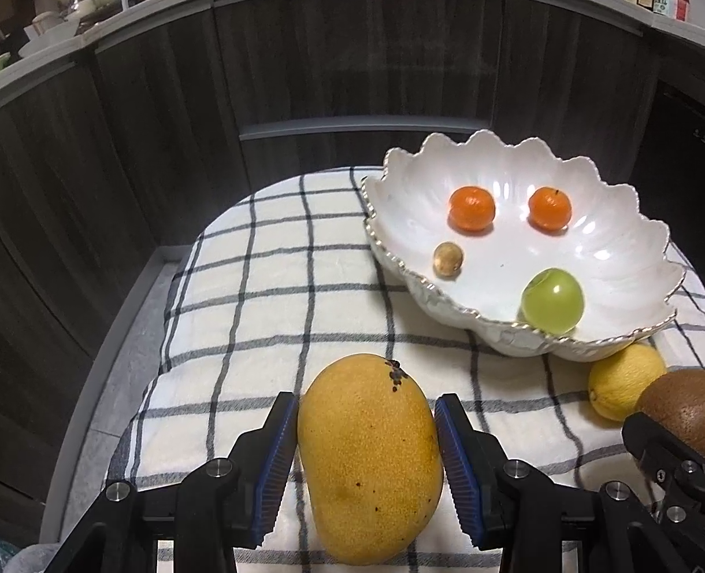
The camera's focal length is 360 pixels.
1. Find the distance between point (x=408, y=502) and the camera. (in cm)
8.8
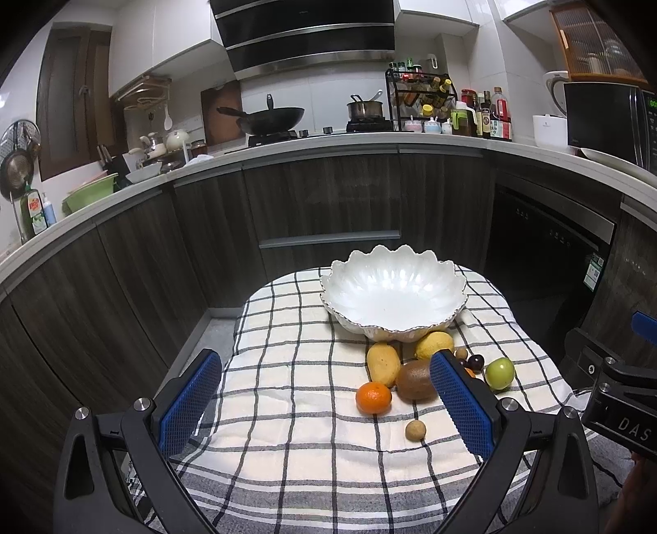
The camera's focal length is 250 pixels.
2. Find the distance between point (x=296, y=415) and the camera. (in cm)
31.7
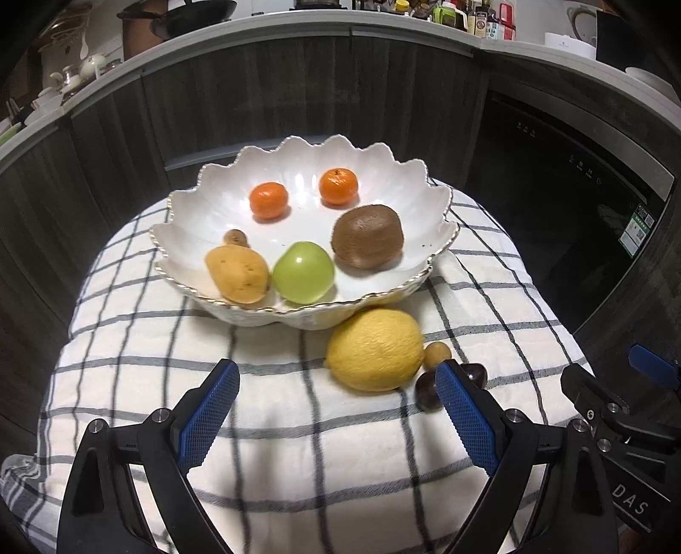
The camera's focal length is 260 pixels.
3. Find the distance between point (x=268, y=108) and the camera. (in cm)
57.5
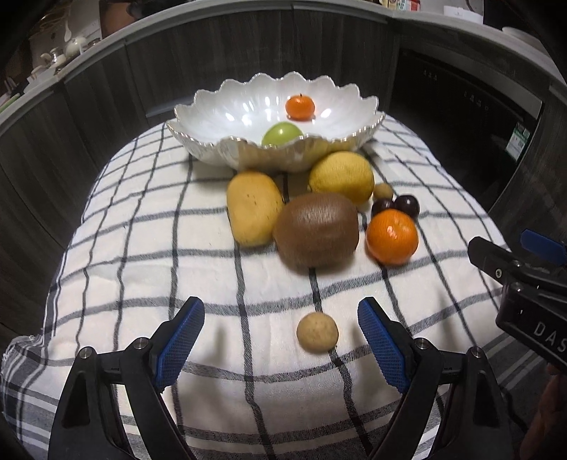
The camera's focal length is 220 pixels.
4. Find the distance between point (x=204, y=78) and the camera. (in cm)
58.6
